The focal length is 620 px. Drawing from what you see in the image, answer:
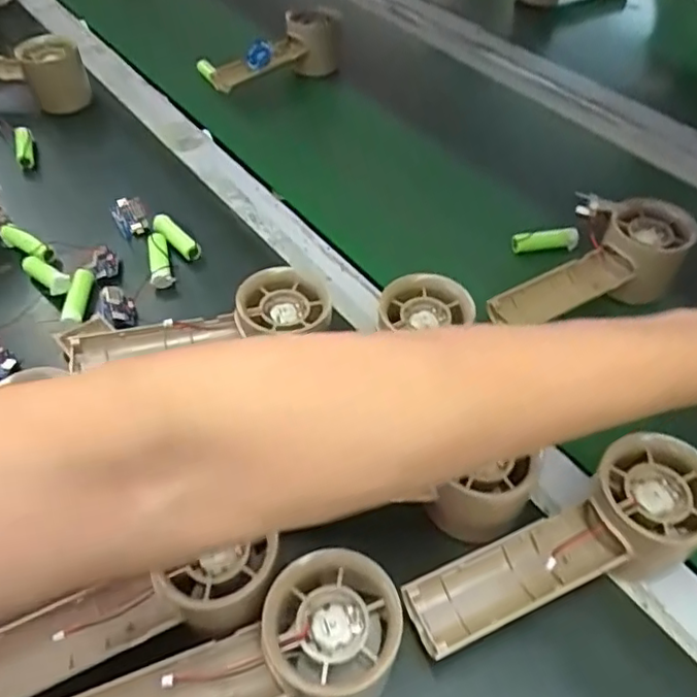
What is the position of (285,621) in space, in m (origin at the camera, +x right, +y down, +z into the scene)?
(-0.027, 0.117, 0.266)

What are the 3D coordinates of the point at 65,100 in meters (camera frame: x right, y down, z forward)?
(-0.303, -0.266, 0.662)

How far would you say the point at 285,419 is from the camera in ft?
0.667

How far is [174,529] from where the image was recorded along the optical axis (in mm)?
195

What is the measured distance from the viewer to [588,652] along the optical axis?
1.321 ft

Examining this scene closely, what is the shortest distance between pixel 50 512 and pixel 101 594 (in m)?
0.138

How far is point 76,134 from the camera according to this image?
634mm

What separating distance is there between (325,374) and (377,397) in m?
0.021

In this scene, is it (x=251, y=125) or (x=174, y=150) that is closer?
(x=174, y=150)

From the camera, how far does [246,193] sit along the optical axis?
0.541 metres

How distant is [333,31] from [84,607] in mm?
587

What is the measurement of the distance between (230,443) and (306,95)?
2.070ft

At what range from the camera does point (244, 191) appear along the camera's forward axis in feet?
1.772

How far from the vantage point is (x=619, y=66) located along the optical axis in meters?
0.986

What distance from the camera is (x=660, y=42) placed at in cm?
108.3

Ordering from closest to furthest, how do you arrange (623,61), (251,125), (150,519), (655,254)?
(150,519)
(655,254)
(251,125)
(623,61)

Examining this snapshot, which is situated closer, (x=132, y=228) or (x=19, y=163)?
(x=132, y=228)

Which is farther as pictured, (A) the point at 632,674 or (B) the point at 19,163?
(B) the point at 19,163

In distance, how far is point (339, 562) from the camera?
0.897ft

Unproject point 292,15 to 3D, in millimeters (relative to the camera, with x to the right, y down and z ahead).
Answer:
(-61, -359, 667)

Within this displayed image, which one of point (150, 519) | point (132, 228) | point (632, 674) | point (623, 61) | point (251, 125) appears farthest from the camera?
point (623, 61)

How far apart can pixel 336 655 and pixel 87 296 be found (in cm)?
32.8

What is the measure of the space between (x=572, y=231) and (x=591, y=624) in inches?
11.21
